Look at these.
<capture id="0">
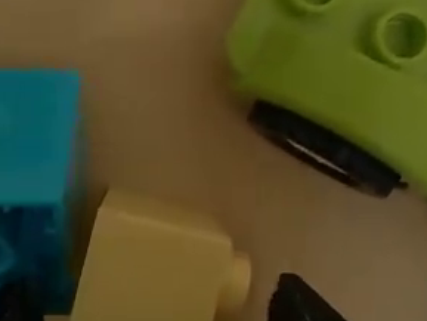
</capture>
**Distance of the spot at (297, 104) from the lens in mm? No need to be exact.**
89 millimetres

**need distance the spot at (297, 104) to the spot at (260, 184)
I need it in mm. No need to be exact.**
30 millimetres

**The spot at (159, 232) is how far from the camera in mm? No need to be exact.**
83 millimetres

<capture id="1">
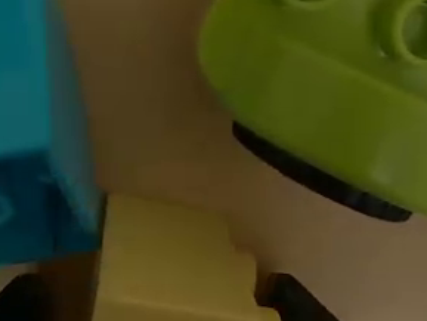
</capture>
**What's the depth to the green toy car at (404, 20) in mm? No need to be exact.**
69 millimetres

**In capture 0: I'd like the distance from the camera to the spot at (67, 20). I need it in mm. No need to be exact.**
111 millimetres

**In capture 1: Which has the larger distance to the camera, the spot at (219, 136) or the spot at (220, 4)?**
the spot at (219, 136)

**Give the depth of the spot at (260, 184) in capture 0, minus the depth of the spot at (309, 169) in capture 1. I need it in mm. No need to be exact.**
42 millimetres

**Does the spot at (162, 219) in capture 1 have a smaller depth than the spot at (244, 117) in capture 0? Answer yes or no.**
yes

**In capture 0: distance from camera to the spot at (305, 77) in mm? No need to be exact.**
89 millimetres

